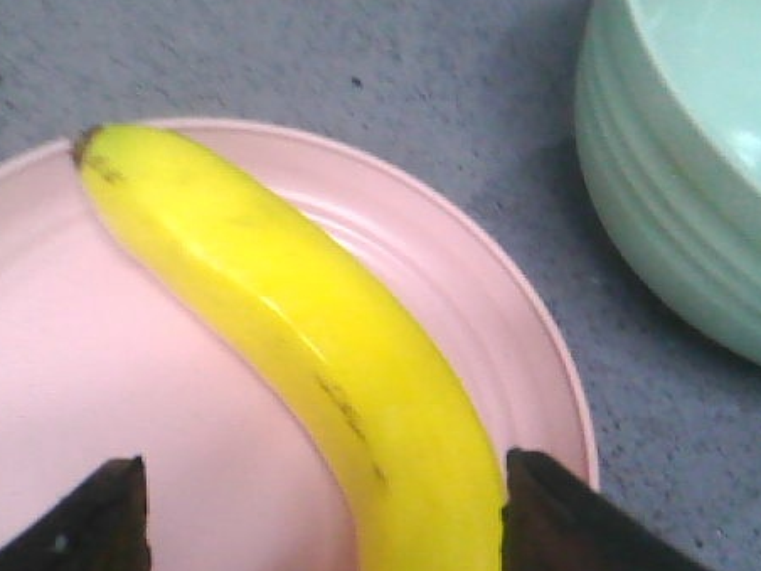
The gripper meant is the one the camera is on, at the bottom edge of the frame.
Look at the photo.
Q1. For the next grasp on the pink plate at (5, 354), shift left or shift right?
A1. left

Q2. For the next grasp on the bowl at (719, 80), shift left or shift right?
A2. right

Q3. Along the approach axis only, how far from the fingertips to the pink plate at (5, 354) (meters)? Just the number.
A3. 0.112

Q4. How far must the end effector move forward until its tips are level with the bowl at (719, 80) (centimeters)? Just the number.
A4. 23.5

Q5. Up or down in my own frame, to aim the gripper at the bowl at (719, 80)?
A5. up

